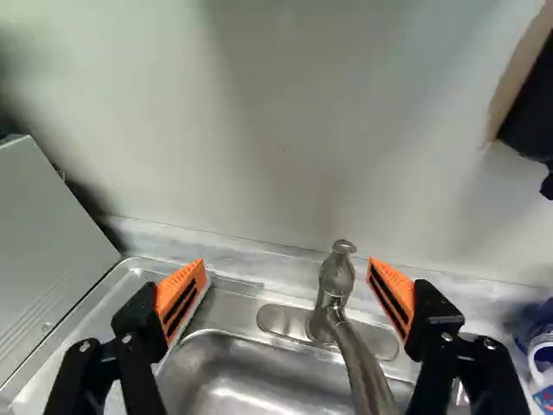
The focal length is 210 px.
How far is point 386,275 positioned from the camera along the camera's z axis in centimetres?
14.9

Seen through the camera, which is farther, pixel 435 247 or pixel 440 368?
pixel 435 247

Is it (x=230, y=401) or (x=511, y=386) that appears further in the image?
(x=230, y=401)

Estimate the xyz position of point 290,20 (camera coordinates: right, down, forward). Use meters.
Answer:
(0.007, -0.199, 0.206)

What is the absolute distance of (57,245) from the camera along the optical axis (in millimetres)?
356

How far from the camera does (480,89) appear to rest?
20.5 cm

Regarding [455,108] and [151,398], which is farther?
[455,108]

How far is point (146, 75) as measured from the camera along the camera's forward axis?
0.890 feet

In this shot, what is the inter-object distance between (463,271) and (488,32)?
1.149 feet

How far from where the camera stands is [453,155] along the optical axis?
9.88 inches

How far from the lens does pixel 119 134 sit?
342 mm

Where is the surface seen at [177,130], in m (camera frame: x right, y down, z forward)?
(-0.163, -0.131, 0.315)

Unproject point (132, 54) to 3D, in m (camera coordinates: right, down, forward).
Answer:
(-0.194, -0.207, 0.258)

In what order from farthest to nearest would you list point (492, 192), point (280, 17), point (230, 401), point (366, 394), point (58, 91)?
1. point (230, 401)
2. point (58, 91)
3. point (492, 192)
4. point (280, 17)
5. point (366, 394)

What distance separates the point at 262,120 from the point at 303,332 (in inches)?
14.36

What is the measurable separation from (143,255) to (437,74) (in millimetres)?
638

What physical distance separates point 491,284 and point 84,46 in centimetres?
72.9

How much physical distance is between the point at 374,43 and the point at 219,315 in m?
0.48

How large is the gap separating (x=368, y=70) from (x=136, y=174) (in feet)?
1.36

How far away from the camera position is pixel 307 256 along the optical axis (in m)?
0.41

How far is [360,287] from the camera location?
1.351 ft

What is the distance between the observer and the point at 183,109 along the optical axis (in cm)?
29.1

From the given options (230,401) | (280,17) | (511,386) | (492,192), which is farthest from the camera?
(230,401)
